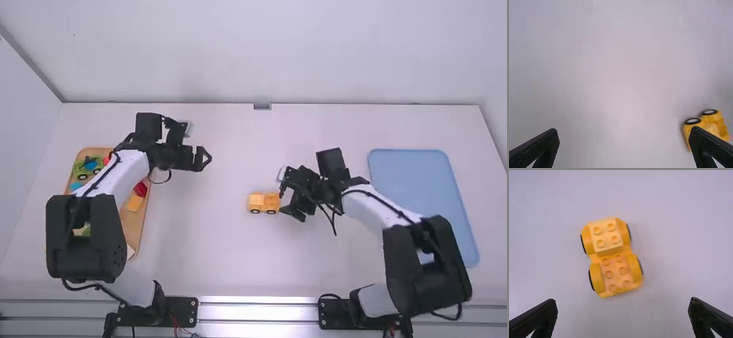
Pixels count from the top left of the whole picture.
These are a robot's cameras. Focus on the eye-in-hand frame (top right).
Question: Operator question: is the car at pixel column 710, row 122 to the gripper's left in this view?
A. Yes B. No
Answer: B

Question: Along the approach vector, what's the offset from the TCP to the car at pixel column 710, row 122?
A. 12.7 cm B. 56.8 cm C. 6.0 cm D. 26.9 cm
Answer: A

